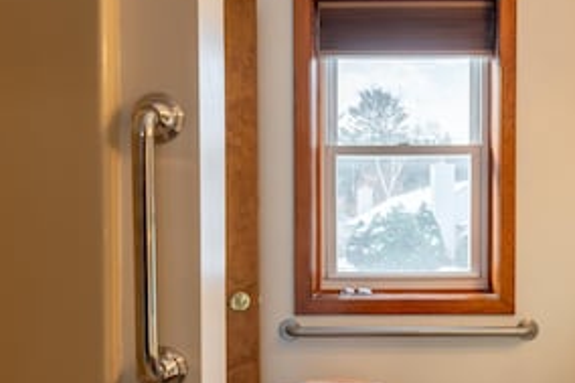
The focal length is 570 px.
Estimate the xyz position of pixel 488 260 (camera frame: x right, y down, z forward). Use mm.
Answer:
(792, 269, 2113)

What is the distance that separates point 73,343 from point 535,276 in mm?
1715

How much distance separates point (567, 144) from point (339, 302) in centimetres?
104

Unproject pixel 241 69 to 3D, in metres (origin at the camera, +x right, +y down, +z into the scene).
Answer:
(-0.14, -0.43, 2.17)

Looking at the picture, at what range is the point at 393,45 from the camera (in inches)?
86.3

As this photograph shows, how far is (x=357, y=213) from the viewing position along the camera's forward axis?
225cm

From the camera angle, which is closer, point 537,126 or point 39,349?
point 39,349

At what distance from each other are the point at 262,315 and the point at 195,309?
145cm

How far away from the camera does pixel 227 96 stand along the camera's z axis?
217 centimetres

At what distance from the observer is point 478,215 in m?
2.16

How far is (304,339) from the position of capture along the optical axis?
213cm

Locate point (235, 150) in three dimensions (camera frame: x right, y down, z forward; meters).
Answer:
(-0.16, -0.14, 2.17)

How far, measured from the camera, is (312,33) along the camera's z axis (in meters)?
2.21

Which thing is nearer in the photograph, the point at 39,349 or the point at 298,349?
the point at 39,349

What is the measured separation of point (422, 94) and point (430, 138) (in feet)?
0.59

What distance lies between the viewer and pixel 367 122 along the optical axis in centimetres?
226

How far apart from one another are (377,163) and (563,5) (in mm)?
911

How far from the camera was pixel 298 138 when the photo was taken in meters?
2.16

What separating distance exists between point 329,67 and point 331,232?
25.3 inches

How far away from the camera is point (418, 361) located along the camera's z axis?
205cm

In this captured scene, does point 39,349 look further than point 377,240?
No
